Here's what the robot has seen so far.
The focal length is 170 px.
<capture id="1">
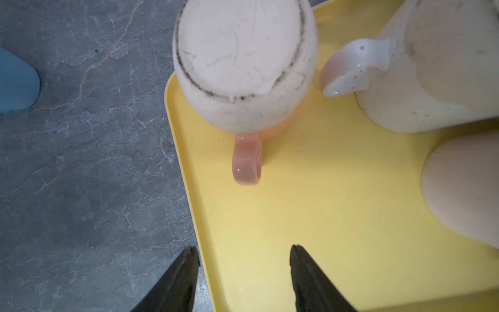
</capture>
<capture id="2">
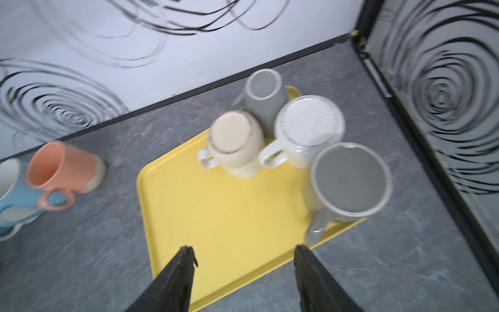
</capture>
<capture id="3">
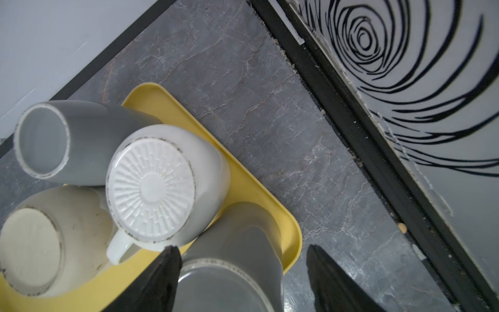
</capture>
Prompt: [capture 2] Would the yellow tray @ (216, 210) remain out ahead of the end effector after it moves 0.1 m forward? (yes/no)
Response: Yes

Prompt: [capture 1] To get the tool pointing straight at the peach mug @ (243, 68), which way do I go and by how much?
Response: 0.001 m right and 0.085 m up to line up with the peach mug @ (243, 68).

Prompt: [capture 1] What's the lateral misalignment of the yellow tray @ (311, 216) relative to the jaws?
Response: Approximately 0.066 m right.

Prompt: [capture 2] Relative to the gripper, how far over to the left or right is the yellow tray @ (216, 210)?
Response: 0.048 m left.

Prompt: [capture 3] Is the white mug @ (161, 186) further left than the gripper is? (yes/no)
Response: Yes

